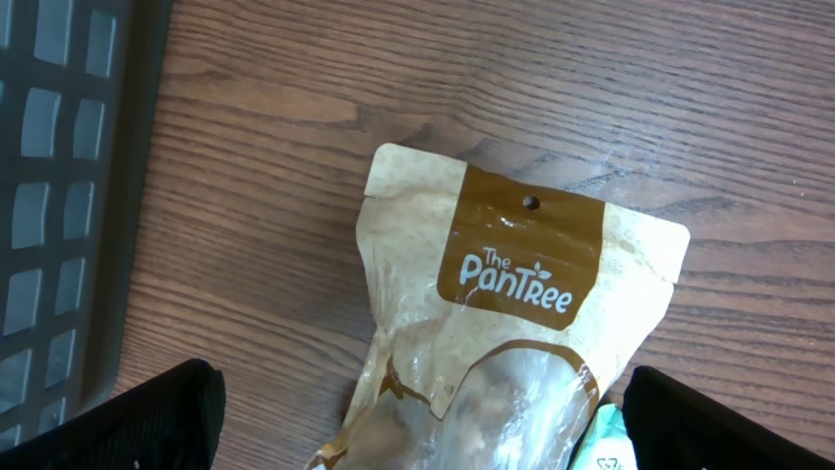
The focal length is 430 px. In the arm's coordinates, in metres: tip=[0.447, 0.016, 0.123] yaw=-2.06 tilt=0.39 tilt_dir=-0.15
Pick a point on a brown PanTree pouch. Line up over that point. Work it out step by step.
Brown PanTree pouch: pixel (523, 273)
Where the gripper would land: (444, 297)
Gap right in the picture ≈ 0.034 m
Gap up in the picture ≈ 0.010 m
Picture right, in the arm's axes = (cos(yaw), sin(yaw)) = (cos(-2.06), sin(-2.06)) = (-0.470, -0.883)
Picture up, in the arm's axes = (-sin(yaw), cos(yaw)) = (0.883, -0.470)
Move = gap right × picture right + gap up × picture up = 0.034 × (-0.470, -0.883) + 0.010 × (0.883, -0.470) = (-0.007, -0.035) m
New position = tip + move = (0.447, 0.016) + (-0.007, -0.035) = (0.440, -0.019) m
Distance to move = √((-0.007)² + (-0.035)²) = 0.036 m
Already lined up (within 0.02 m)? 0.036 ≥ 0.02, so no
